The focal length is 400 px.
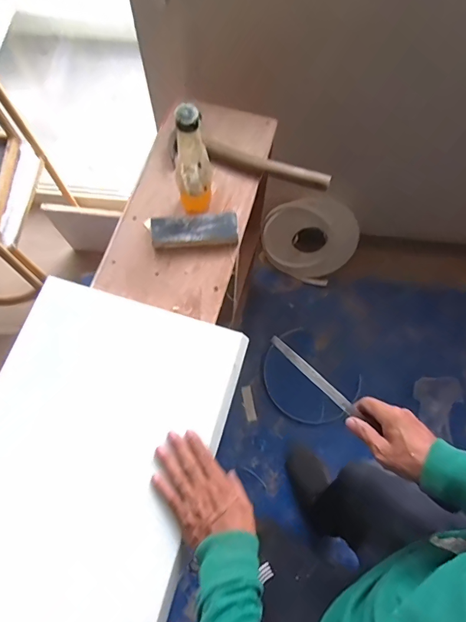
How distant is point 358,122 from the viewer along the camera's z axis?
1.35 metres

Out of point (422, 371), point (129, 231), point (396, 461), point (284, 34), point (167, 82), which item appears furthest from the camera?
point (422, 371)

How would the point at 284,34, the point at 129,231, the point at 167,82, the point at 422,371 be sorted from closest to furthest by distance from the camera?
1. the point at 129,231
2. the point at 167,82
3. the point at 284,34
4. the point at 422,371

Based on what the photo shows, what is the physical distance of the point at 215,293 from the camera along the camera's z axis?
63.5 cm

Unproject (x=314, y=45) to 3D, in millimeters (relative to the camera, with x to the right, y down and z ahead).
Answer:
(242, -792, 1185)

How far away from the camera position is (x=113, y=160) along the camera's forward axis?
1.74 metres

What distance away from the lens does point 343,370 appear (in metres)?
1.58

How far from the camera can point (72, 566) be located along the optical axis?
35.42 inches

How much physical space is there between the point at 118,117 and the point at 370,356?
1457 mm

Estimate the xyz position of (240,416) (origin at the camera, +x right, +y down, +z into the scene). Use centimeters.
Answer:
(2.7, 35.8, 135.1)

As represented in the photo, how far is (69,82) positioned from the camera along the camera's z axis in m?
1.59

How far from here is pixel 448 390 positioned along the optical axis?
1321 mm

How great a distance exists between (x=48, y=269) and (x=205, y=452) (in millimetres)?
1225

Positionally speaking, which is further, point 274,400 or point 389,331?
point 389,331

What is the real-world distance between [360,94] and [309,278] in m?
0.63

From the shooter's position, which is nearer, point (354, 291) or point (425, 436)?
point (425, 436)

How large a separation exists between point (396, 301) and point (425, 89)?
716mm

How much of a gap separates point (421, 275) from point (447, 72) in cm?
68.7

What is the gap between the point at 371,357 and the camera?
1.56 meters

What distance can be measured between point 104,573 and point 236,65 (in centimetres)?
154.8

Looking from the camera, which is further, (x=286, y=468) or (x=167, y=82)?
(x=286, y=468)

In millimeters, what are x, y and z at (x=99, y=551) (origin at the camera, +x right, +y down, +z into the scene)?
(-321, 580, 960)

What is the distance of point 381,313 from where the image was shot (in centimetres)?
152.9
